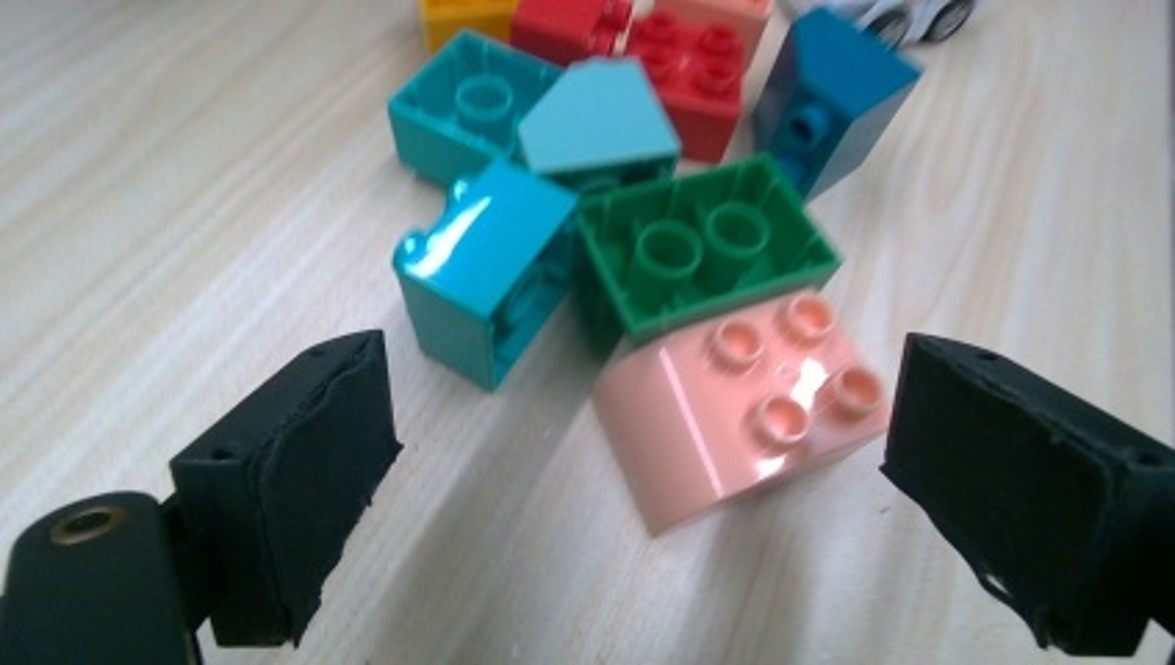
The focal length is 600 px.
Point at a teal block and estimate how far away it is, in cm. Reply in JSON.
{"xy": [466, 98], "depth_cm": 14.2}
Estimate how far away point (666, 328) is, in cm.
11.8
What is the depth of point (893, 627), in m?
0.11
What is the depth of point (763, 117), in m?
0.16
